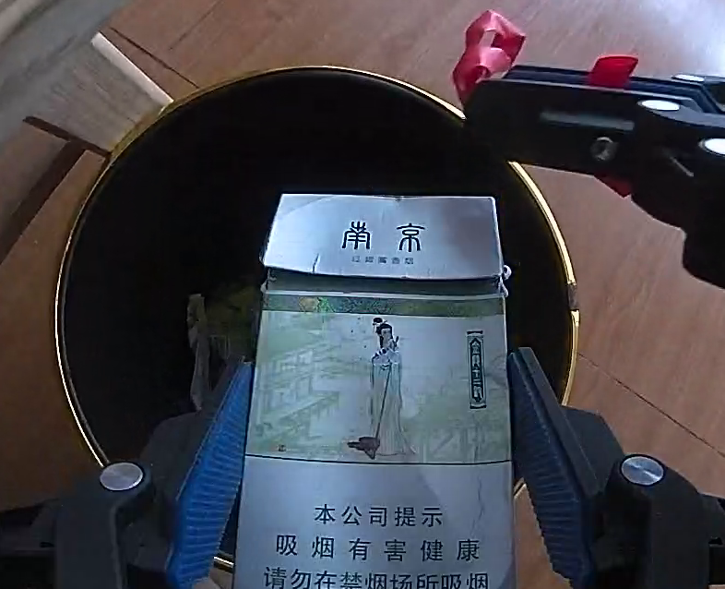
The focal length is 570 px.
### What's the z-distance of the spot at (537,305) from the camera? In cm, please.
29.5 cm or so.

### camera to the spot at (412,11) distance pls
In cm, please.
It's 64.2 cm away.

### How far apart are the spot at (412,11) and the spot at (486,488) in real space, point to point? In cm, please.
Close to 66.4 cm.

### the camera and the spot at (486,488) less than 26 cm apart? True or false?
true

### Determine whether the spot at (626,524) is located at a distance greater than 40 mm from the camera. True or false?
true

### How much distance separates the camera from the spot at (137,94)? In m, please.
The spot at (137,94) sits about 0.240 m away.

